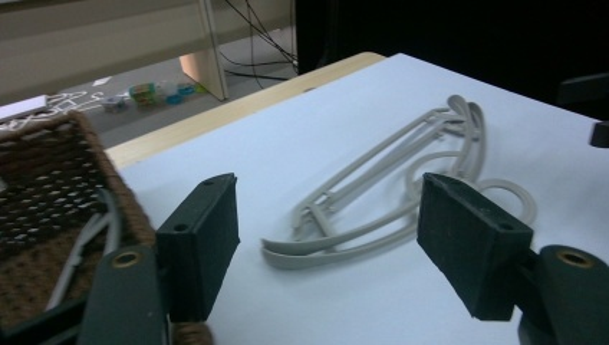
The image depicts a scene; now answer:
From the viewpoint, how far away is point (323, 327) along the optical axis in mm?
272

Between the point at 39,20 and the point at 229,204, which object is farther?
the point at 39,20

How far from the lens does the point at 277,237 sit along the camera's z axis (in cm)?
34.4

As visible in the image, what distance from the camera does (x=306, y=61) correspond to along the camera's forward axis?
4.956 feet

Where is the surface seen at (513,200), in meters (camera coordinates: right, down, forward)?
(0.254, 0.034, 0.376)

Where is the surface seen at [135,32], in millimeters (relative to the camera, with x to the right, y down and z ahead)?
(-761, -632, 1393)

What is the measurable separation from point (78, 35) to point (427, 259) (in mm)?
1560

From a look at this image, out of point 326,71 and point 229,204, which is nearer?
point 229,204

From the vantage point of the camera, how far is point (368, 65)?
712mm

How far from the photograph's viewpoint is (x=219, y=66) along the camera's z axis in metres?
1.686

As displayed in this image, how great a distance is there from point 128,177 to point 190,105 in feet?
5.061

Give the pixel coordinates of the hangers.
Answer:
(388, 166)

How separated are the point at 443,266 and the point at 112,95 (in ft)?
7.296

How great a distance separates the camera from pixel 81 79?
1354 millimetres

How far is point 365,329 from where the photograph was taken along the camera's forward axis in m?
0.270

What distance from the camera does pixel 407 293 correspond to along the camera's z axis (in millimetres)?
293

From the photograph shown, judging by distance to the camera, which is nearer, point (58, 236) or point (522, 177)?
point (58, 236)

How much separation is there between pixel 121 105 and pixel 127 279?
2058mm
